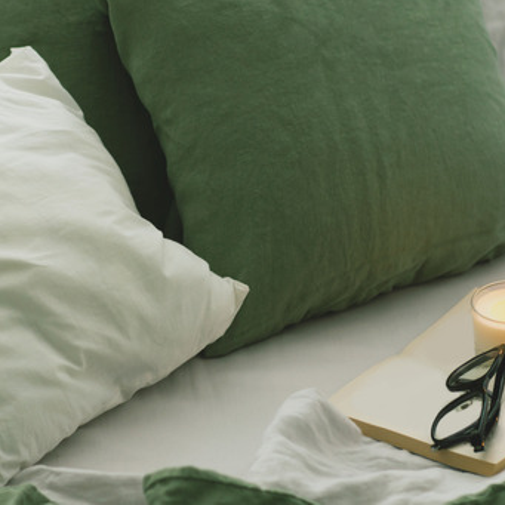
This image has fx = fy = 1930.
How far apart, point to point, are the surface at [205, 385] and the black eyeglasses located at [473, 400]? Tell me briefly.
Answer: That's roughly 0.24 m.
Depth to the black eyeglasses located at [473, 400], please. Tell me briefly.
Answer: The black eyeglasses located at [473, 400] sits about 1.64 m away.
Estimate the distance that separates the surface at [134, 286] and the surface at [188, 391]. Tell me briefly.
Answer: Roughly 0.12 m.
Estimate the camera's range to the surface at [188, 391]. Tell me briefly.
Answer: 1.73 m or so.
